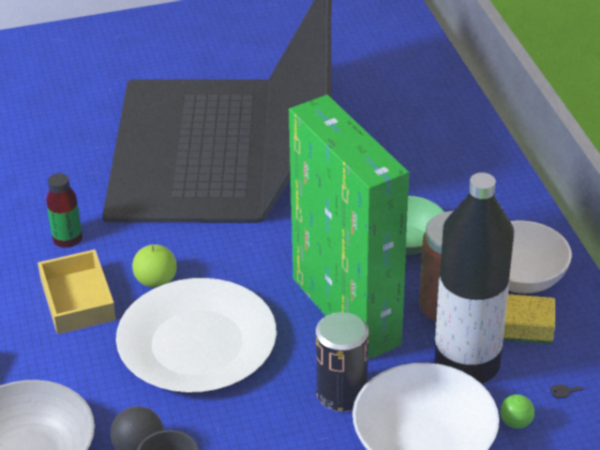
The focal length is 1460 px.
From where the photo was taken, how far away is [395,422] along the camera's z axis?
6.110 ft

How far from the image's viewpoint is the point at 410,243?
83.60 inches

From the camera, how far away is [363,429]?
182.3 centimetres

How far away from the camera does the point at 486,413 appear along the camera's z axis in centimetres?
183.5

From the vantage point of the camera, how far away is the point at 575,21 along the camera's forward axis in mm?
3927

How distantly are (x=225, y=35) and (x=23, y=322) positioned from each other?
75.3 centimetres

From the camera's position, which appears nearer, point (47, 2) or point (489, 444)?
point (489, 444)

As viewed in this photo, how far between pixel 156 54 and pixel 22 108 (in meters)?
0.26

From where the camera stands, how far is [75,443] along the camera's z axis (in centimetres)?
183.1

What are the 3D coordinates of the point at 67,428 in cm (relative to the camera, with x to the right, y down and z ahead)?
(-29.5, 25.9, 185.2)

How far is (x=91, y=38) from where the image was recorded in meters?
2.55

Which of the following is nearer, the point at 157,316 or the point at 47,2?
the point at 157,316

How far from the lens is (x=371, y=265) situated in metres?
1.84

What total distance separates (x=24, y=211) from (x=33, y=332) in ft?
0.86

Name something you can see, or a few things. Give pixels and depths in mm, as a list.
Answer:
- box (348, 220): 1840 mm
- bottle (63, 212): 2089 mm

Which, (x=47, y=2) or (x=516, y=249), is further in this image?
(x=47, y=2)

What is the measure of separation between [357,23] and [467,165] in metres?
0.43

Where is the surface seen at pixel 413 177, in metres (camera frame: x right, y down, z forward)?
(0.175, -0.073, 2.244)
